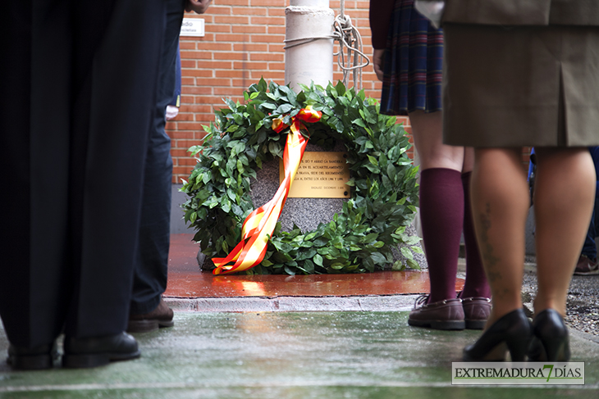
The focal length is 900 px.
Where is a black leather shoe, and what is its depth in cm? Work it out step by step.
Location: (98, 350)
Opposite edges: (62, 355), (136, 346)
Apparent span = √((136 − 62)² + (355 − 346)²) = 75 px
True span ≈ 14.9 cm
Distance from the camera = focal length × true span / apparent span = 900 × 14.9 / 75 = 178.8 cm
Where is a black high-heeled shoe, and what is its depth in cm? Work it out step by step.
Location: (502, 340)
Opposite edges: (464, 360), (529, 324)
Apparent span = √((529 − 464)² + (360 − 324)²) = 74 px
True span ≈ 14.7 cm
Distance from the camera = focal length × true span / apparent span = 900 × 14.7 / 74 = 178.8 cm
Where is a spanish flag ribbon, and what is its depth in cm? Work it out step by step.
Location: (275, 206)
Opposite edges: (235, 271), (311, 106)
Apparent span = √((311 − 235)² + (271 − 106)²) = 182 px
True span ≈ 67.1 cm
Distance from the camera = focal length × true span / apparent span = 900 × 67.1 / 182 = 331.8 cm
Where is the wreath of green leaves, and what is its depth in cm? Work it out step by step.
Location: (262, 143)
Opposite edges: (192, 155), (417, 204)
Apparent span = √((417 − 192)² + (204 − 155)²) = 230 px
True span ≈ 87.5 cm
Distance from the camera = focal length × true span / apparent span = 900 × 87.5 / 230 = 342.4 cm
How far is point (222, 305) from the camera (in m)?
2.59
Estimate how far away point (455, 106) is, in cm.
182.7
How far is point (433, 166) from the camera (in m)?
2.26
